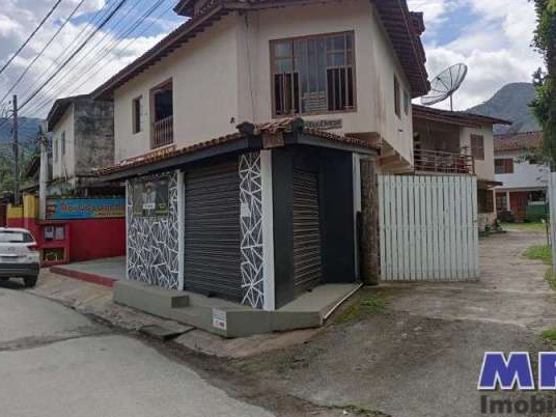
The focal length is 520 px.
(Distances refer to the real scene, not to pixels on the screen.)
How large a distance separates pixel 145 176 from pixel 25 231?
6353mm

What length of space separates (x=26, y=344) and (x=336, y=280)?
5450 millimetres

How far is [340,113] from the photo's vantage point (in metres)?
11.6

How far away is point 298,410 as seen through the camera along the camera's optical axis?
17.2ft

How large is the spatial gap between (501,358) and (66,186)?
21.7 metres

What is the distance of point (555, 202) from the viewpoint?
9.25m

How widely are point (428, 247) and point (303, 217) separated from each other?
106 inches

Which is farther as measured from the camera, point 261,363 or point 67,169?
point 67,169

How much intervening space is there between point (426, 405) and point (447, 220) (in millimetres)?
5712

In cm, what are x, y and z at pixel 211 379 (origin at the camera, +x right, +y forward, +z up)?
(-80, 639, -205)

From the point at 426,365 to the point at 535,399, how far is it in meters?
1.38

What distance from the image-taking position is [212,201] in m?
9.67

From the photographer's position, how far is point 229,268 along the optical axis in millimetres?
9145

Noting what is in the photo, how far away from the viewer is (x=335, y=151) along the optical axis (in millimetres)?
10076

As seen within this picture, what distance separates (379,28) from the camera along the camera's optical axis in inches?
476

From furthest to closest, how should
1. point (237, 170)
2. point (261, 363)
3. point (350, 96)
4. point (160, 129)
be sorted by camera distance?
point (160, 129) > point (350, 96) > point (237, 170) > point (261, 363)

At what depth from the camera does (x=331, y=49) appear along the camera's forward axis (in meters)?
11.7

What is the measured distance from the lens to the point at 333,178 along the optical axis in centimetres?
1028

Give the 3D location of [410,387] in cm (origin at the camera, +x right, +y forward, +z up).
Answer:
(136, 539, -184)

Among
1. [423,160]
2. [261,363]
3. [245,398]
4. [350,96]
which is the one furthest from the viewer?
[423,160]

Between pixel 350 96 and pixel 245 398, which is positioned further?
pixel 350 96

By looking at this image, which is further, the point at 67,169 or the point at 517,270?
the point at 67,169

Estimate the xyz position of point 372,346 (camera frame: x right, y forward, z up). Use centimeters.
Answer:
(122, 673, -177)
